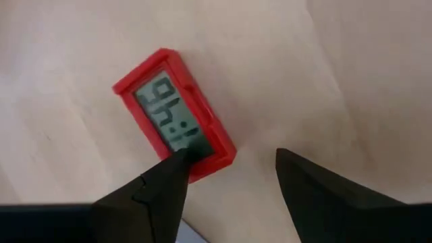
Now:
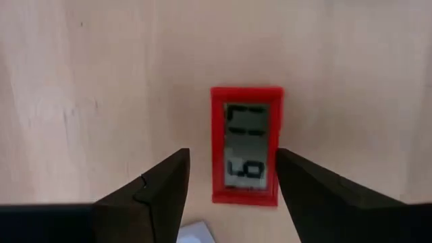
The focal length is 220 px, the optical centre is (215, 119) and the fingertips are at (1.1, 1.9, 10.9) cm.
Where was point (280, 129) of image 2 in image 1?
[194, 84]
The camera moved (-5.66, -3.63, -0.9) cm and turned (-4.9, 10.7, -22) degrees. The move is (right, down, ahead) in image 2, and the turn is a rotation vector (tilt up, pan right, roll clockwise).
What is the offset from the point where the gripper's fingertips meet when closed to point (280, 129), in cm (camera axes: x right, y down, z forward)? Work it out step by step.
In image 1: (194, 84)
Lens distortion: small
Corrected for the turn = (194, 84) rotated by (4.9, -10.7, 22) degrees = (171, 50)
Parallax in x = 171 - 280 = -109 px
Pixels from centre = 171 - 215 = -44 px
Depth = (focal length * move right - pixels from centre * move ahead) / parallax = (220 * (-5.66) - (-44) * (-0.9)) / (-109) = (-1245.2 - 39.6) / (-109) = -1284.8 / (-109) = 11.8 cm
Right of the camera = (x - centre x) * depth / focal length = (280 - 215) * 11.8 / 220 = 3.5 cm
Down from the camera = (y - centre y) * depth / focal length = (129 - 119) * 11.8 / 220 = 0.5 cm
From the fingertips = (right, down, depth) - fingertips = (3.5, 0.5, 11.8) - (1.1, 1.9, 10.9) = (2.4, -1.4, 0.9) cm
Is that point where the fingertips would close? maybe
